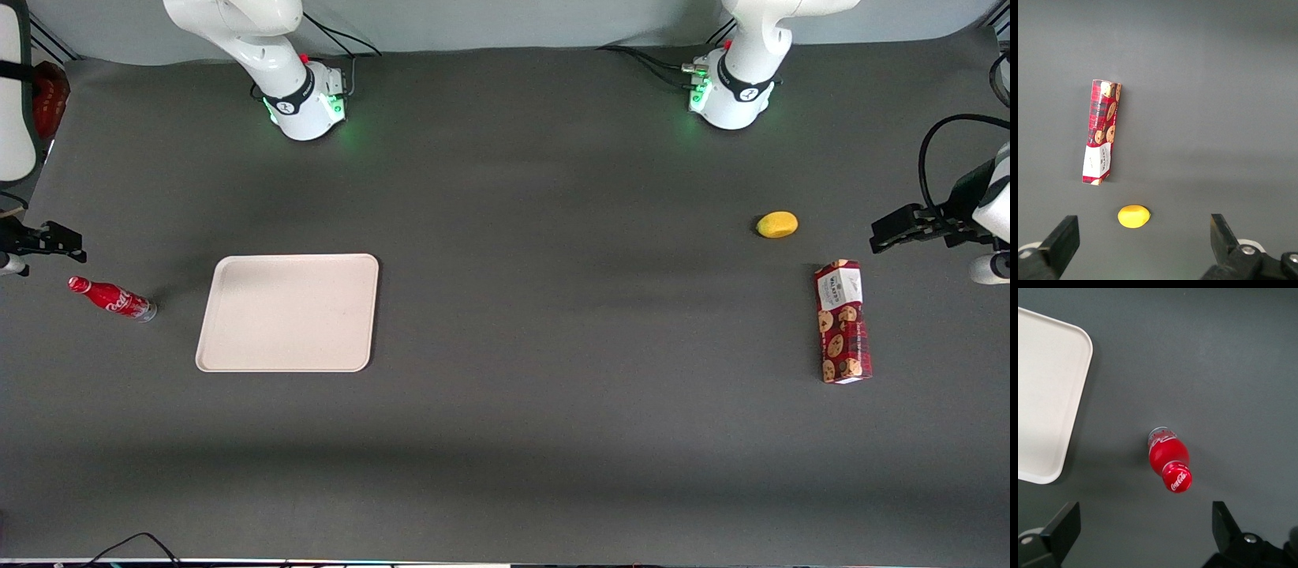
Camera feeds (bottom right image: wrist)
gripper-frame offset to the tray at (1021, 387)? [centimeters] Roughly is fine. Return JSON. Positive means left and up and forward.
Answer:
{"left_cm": 21, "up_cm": 9, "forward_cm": 21}
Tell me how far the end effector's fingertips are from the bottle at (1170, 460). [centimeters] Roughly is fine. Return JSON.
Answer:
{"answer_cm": 8}
